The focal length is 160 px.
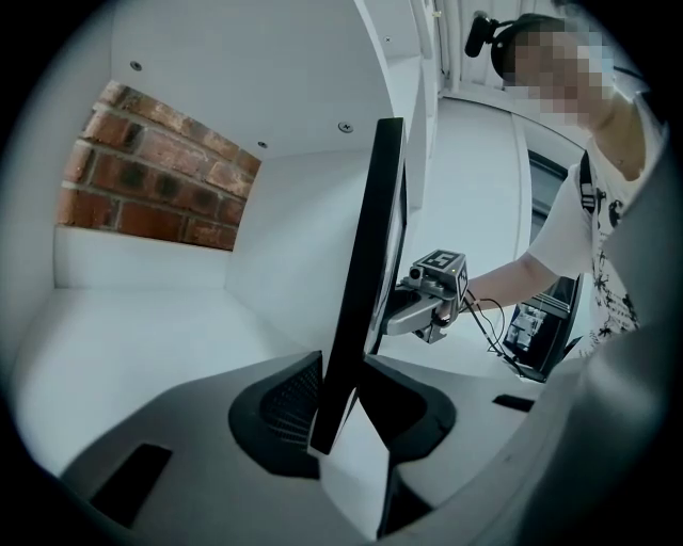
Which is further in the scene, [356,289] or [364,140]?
[364,140]

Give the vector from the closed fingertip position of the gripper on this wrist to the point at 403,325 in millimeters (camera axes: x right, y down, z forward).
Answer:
(68, 12, 76)

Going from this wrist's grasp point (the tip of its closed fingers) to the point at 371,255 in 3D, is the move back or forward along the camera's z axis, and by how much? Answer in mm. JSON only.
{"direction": "back", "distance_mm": 27}

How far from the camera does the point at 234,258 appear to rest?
0.236 meters

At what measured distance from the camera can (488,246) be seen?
66.9 cm

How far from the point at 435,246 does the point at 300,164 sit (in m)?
0.774

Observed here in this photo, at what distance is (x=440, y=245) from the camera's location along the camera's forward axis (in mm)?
743

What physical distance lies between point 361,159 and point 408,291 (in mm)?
204

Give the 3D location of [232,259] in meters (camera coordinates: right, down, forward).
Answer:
(-0.183, -0.022, 0.238)

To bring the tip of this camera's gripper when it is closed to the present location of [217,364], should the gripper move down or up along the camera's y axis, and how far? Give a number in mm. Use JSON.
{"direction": "down", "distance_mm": 23}

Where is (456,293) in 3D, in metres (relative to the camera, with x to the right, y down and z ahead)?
(0.171, 0.032, 0.212)

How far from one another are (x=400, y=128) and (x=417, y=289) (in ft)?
0.741

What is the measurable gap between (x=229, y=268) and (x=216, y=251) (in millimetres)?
37

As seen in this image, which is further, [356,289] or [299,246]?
[299,246]

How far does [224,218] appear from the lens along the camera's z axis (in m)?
0.280

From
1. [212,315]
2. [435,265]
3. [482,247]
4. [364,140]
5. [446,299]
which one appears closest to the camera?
[364,140]

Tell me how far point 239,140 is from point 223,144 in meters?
0.108

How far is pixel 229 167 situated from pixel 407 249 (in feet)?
2.582

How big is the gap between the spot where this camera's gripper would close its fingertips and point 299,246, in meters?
0.123

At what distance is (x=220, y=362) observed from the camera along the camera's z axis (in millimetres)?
107

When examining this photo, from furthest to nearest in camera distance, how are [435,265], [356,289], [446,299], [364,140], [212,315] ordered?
[435,265] > [446,299] > [212,315] > [364,140] > [356,289]

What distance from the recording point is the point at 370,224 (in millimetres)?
82

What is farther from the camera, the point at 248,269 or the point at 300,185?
the point at 248,269

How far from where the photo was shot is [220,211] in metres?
0.267

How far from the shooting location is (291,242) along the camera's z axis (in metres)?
0.185

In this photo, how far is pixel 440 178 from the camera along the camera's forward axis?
738mm

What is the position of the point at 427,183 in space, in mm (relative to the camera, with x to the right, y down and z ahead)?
(467, -489, 759)
